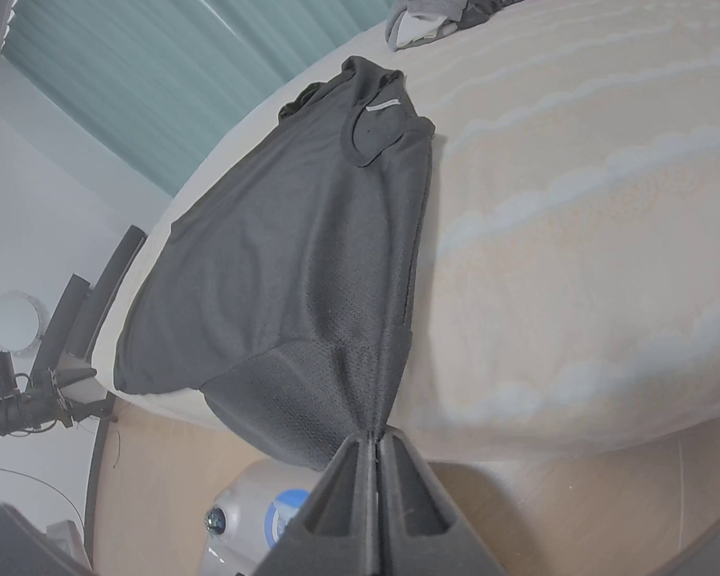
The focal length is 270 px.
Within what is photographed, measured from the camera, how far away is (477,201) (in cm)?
11.9

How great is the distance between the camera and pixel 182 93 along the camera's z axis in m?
1.408

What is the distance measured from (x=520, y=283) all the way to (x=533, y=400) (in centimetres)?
4.4

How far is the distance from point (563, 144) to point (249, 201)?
30.5 cm

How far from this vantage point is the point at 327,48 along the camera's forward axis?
1211 mm

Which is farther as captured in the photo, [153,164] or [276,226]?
[153,164]

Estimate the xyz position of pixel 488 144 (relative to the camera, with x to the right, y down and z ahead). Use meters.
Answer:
(0.073, -0.083, 0.134)

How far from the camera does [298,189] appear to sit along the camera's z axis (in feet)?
0.779

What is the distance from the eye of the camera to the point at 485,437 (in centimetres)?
9.8

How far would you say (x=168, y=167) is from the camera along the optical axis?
1963 millimetres

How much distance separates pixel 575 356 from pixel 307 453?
0.122m

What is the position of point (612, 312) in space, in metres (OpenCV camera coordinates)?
(0.084, 0.008, 0.068)

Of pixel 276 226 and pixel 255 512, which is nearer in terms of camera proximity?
pixel 276 226

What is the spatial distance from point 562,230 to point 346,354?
4.12 inches

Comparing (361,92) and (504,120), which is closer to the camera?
(504,120)

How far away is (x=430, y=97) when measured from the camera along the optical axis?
203 mm

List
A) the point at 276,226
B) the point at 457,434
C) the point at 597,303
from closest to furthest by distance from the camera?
1. the point at 597,303
2. the point at 457,434
3. the point at 276,226

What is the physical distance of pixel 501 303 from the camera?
3.70 inches

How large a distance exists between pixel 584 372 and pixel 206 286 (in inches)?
11.82

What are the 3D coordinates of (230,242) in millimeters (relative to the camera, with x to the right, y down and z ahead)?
(-140, -50, 273)

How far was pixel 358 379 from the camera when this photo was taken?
0.368 feet

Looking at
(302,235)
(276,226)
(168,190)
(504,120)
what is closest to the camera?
(504,120)

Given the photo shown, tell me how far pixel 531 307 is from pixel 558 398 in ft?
0.112
